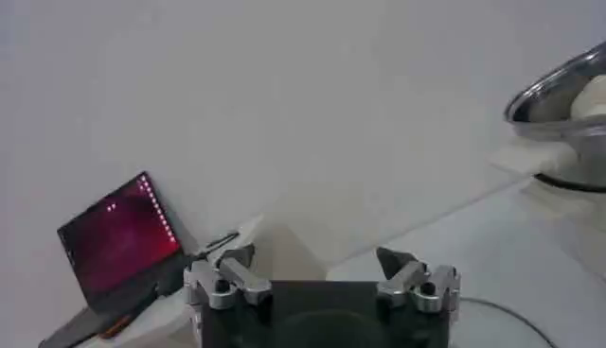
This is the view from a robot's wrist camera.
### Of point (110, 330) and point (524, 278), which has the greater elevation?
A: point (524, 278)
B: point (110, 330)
B

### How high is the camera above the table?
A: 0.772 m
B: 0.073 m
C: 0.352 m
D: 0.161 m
C

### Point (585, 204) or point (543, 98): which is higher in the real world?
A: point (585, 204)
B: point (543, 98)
B

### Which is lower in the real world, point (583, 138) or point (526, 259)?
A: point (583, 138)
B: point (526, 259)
B

